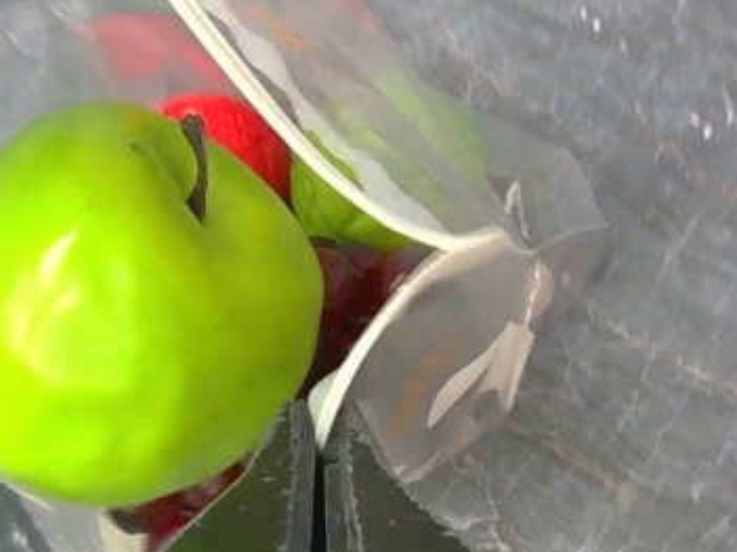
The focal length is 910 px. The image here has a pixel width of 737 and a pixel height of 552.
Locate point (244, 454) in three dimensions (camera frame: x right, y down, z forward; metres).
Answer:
(-0.025, 0.036, 0.183)

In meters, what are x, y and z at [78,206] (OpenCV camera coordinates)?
(-0.051, -0.012, 0.158)

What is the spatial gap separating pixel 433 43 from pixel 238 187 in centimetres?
20.8

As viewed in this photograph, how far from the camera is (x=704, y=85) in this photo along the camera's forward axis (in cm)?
34.2

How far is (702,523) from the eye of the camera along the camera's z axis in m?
0.29

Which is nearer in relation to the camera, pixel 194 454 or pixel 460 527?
pixel 194 454

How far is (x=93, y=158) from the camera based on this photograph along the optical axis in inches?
6.48

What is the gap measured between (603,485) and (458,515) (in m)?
0.05

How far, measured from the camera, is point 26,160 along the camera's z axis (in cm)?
16.8

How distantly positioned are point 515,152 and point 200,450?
21.6 cm

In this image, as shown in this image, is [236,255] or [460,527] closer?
[236,255]

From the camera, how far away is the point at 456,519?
12.21 inches

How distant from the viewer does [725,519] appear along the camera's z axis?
11.60 inches

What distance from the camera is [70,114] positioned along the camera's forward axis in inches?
7.03

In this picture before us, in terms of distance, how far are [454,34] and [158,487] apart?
255mm

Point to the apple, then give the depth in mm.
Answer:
(120,305), 154 mm

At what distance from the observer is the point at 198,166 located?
0.583ft
